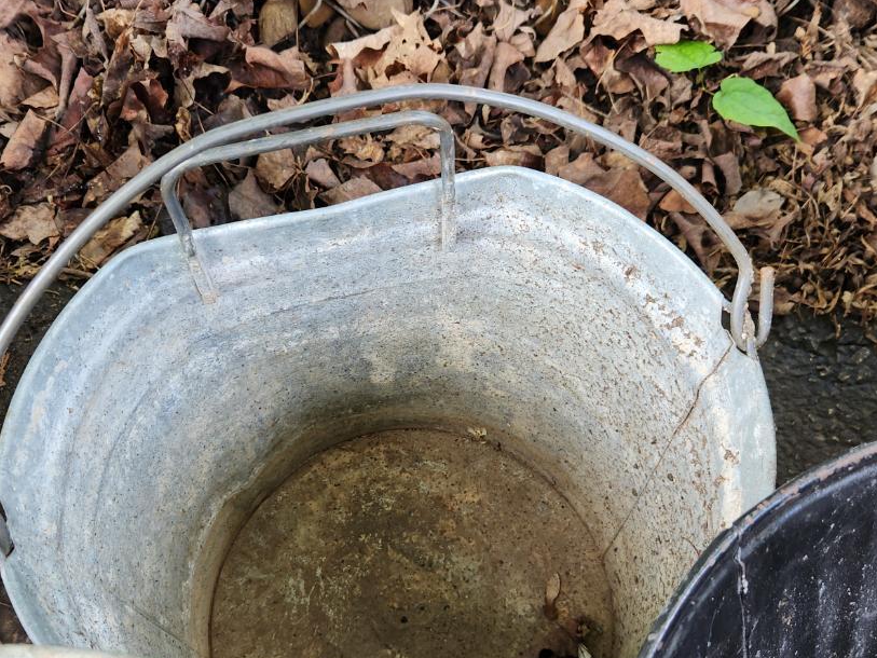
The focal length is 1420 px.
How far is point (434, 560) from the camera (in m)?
0.839
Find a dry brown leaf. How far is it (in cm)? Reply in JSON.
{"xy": [732, 0], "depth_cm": 85.3}
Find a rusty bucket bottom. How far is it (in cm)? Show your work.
Location: (409, 598)
Edges: (214, 607), (608, 587)
Span in the image = √((608 − 214)² + (607 − 587)²) = 395 px
True span ≈ 23.0 cm
Distance from the camera = focal length × true span ÷ span in the image = 1420 × 23.0 ÷ 395 = 82.7 cm
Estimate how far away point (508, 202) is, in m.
0.701
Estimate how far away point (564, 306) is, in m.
0.740
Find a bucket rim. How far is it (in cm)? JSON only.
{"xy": [387, 204], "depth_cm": 68.1}
